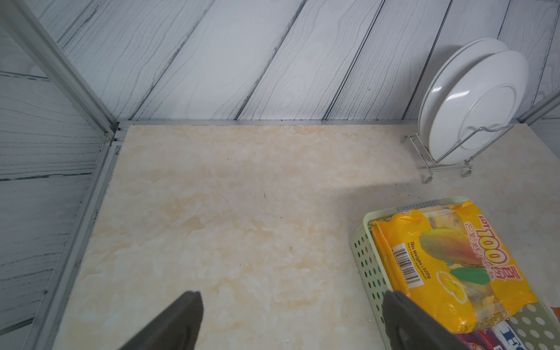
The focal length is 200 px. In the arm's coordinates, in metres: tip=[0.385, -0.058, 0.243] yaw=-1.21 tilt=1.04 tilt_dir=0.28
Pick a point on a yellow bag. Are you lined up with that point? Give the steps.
Yellow bag: pixel (450, 264)
Where the gripper would land if lowered straight down: (267, 312)
Error right in the image ≈ 0.218 m
Error up in the image ≈ 0.043 m
Image right, in the arm's axes = (cos(yaw), sin(yaw)) = (cos(-1.21), sin(-1.21)) = (0.353, -0.936)
Image up, in the arm's axes = (-sin(yaw), cos(yaw)) = (0.936, 0.353)
Move = error right × image right + error up × image up = 0.218 × (0.353, -0.936) + 0.043 × (0.936, 0.353) = (0.117, -0.189) m
New position = tip + move = (0.385, -0.058) + (0.117, -0.189) = (0.502, -0.247) m
Distance to move = √(0.117² + (-0.189)²) = 0.222 m
Lined up (within 0.02 m)? 0.222 ≥ 0.02, so no
